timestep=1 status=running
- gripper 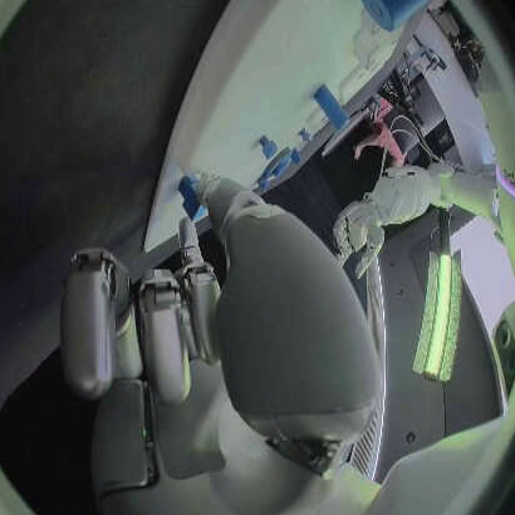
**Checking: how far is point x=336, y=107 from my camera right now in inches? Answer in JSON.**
{"estimate_in": 4.8}

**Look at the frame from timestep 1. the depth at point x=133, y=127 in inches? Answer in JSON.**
{"estimate_in": 2.2}

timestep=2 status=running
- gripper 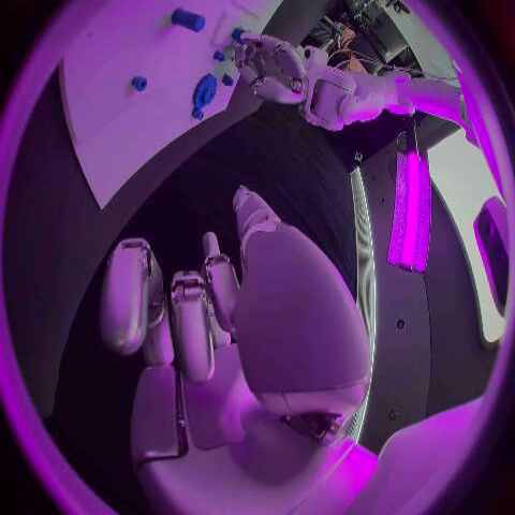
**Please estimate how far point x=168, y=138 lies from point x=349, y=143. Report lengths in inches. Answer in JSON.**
{"estimate_in": 119.6}

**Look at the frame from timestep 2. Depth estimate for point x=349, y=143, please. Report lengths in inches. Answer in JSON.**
{"estimate_in": 78.9}

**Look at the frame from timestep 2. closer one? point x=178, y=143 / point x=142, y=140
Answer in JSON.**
{"estimate": "point x=142, y=140"}

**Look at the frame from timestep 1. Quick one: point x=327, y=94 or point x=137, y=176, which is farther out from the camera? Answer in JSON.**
{"estimate": "point x=327, y=94"}

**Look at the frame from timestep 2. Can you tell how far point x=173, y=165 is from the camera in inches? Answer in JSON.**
{"estimate_in": 12.3}

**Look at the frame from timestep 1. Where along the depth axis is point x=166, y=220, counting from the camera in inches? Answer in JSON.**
{"estimate_in": 5.8}

